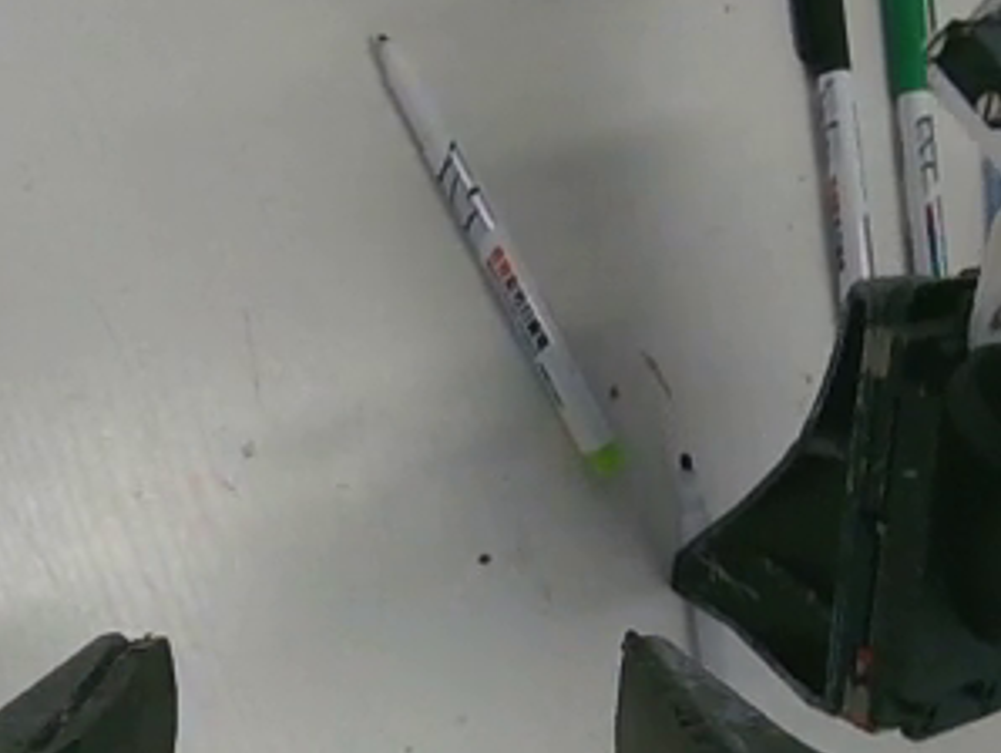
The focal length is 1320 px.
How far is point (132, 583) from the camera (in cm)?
31.1
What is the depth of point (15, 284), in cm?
30.3
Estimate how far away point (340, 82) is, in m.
0.341
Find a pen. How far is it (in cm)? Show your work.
Position in the image: (512, 287)
Edge pixels: (378, 38), (611, 470)
Span in pixels = √((611 - 378)² + (470 - 38)²) = 491 px
Actual span ≈ 13.0 cm
Distance = focal length · actual span / span in pixels = 1320 · 13.0 / 491 = 34.9 cm
